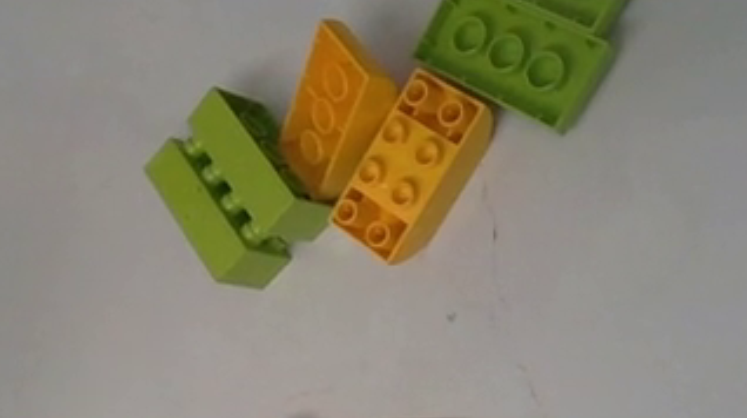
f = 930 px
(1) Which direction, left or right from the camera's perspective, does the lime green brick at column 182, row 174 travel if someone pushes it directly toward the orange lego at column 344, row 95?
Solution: Right.
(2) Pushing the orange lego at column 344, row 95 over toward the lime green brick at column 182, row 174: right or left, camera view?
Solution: Left.
